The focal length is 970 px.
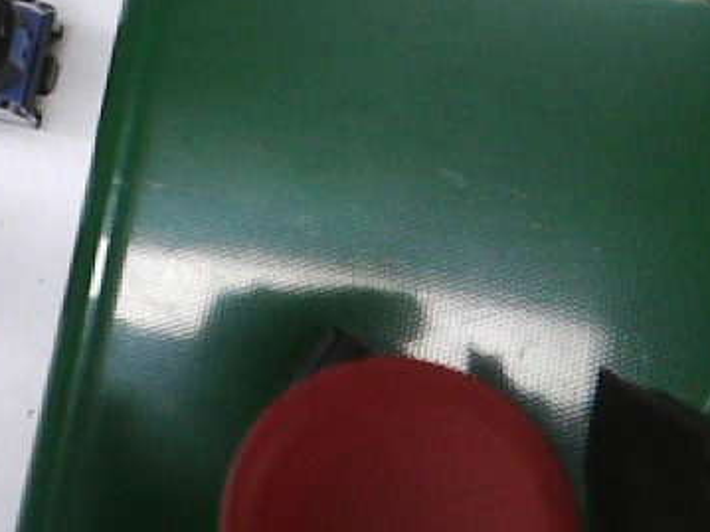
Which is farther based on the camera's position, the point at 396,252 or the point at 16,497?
the point at 16,497

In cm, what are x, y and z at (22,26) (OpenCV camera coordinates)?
(-8.1, -5.8, 22.8)

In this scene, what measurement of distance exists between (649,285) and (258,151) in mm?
76

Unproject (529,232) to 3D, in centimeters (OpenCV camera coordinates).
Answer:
(3.2, -0.6, 18.4)

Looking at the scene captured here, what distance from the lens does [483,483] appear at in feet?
0.402

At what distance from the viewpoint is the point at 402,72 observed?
0.185m

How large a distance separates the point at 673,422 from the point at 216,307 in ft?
0.334

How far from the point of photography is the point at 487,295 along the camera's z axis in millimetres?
183

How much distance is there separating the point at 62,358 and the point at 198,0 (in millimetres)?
74

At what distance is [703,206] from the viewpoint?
0.184m

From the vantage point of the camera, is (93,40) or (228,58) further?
(93,40)

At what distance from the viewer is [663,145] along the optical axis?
185mm

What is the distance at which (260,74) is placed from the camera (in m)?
0.184

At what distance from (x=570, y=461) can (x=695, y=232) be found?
1.86 inches

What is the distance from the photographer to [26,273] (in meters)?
0.250

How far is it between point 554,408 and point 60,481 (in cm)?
9.2

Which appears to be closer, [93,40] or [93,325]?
[93,325]

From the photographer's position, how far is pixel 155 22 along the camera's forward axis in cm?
18.5

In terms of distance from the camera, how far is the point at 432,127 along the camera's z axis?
184 millimetres

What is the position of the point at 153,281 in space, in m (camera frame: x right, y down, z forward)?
(-0.038, 0.003, 0.182)
